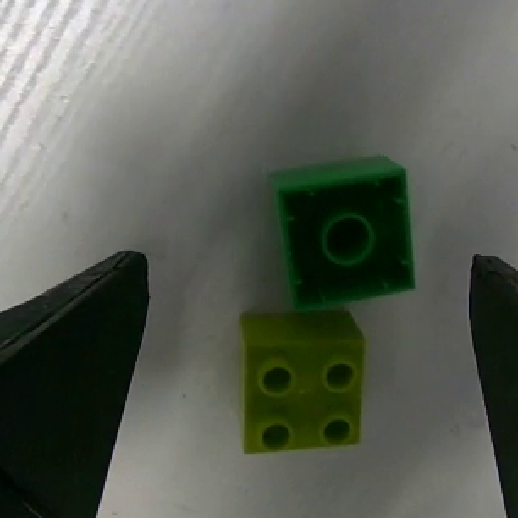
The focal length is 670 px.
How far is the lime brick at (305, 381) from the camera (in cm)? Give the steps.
True span ~ 3.1 cm
Edge pixels: (244, 384), (364, 380)
Span in the image = sqrt((364 - 244)**2 + (384 - 380)**2) = 120 px
Depth = focal length * true span / span in the image = 670 * 3.1 / 120 = 17.3 cm
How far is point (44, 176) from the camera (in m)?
0.16
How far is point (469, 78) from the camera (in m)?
0.18
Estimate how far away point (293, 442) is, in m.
0.17
